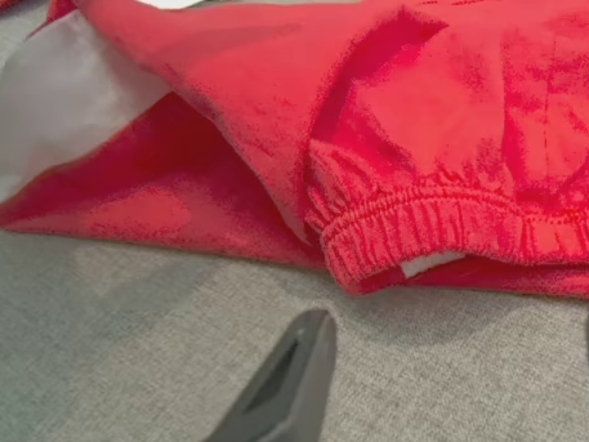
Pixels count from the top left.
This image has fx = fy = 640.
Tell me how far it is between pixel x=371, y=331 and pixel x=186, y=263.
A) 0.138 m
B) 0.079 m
B
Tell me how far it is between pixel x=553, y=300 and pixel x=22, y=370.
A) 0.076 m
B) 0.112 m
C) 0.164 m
C
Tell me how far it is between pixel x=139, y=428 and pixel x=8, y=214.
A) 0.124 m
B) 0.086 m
A
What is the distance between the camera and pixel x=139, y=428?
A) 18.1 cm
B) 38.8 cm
A
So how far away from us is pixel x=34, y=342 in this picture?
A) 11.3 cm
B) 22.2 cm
B
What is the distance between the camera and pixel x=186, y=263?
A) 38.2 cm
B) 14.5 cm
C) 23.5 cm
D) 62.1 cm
C
